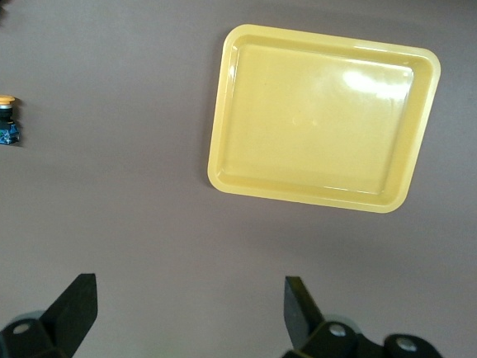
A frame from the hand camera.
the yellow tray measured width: 33.6 cm
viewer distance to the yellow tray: 52.8 cm
